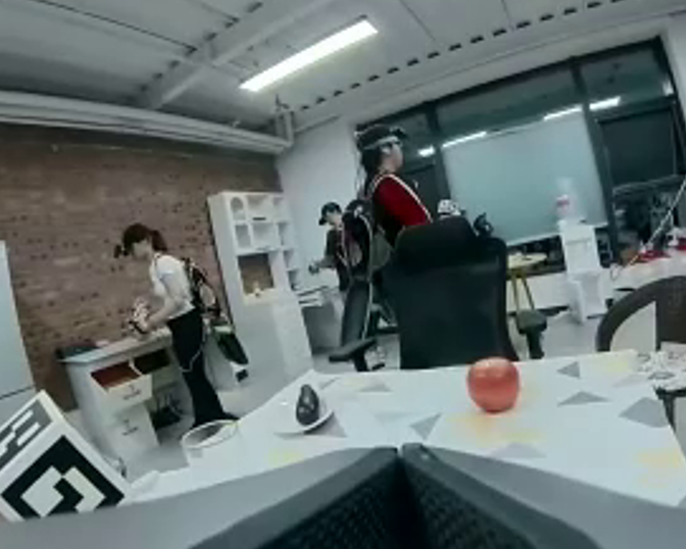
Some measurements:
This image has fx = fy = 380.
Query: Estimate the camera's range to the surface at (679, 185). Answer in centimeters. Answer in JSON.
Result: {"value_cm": 287.0}
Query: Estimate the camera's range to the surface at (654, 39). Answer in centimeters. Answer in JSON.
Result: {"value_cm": 275.4}
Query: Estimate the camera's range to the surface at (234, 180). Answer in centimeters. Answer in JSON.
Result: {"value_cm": 426.4}
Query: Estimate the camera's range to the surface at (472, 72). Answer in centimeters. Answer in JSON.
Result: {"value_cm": 353.2}
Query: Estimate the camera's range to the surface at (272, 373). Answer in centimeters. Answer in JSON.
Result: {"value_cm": 367.7}
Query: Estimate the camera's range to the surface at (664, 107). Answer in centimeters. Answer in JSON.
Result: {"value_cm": 282.6}
